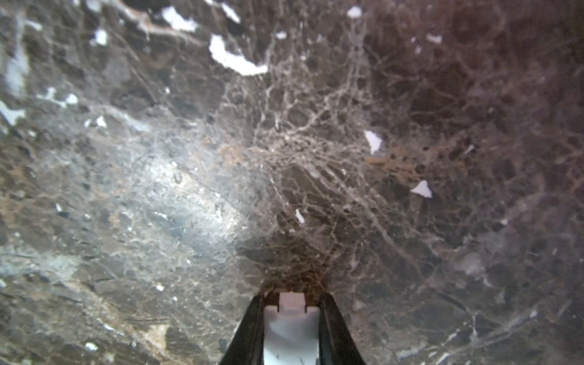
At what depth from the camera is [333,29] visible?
0.231 feet

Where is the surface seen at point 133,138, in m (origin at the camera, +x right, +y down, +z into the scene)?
(-0.061, -0.018, 0.080)

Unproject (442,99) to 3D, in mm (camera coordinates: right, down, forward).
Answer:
(56, -31, 75)

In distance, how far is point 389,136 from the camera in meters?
0.079

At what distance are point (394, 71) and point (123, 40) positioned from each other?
97mm

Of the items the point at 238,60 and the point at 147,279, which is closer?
the point at 238,60

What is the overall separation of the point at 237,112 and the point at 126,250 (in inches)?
3.01

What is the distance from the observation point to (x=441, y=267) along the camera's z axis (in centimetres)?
9.1

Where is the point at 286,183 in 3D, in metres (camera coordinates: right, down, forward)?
(-0.001, -0.002, 0.083)

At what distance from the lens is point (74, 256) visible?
9.2 cm

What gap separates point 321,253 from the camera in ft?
0.297

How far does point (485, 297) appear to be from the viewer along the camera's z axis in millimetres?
95

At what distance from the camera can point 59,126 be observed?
3.12 inches

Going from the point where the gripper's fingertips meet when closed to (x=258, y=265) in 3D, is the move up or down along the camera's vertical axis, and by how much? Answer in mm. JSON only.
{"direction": "up", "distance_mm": 18}

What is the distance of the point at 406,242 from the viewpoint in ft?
0.291

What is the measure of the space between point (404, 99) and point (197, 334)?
0.444 feet

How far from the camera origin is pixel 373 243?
0.089 metres

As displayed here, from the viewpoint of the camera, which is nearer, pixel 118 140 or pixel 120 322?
pixel 118 140

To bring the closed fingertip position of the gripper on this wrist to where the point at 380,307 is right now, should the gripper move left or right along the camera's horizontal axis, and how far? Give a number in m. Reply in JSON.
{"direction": "right", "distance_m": 0.044}

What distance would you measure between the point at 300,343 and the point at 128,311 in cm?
8.4

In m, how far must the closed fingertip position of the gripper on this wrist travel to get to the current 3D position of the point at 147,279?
0.066

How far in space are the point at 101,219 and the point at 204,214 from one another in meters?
0.045

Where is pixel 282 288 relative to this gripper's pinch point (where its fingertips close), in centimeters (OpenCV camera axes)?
(-0.2, -0.7, 0.1)

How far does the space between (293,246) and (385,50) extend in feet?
0.257

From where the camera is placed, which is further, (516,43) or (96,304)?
(96,304)
